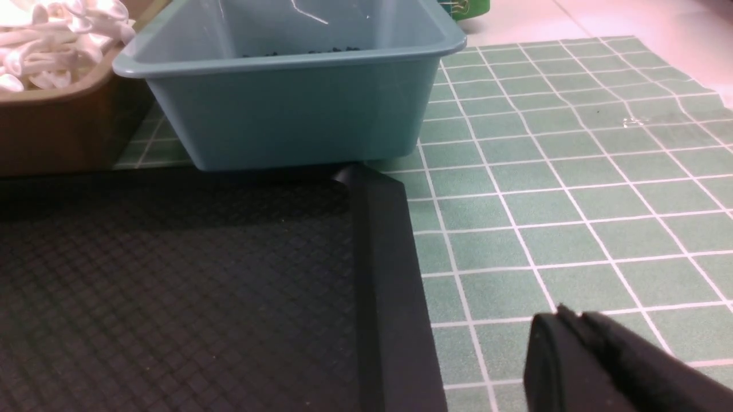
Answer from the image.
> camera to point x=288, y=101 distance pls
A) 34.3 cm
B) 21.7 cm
A
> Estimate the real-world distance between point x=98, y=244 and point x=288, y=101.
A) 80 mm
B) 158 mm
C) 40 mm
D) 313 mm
B
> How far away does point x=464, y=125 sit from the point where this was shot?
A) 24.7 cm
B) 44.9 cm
B
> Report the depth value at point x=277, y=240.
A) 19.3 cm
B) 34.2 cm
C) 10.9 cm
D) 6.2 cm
B
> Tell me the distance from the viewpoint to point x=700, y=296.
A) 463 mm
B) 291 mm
B
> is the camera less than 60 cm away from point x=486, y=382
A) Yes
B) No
A
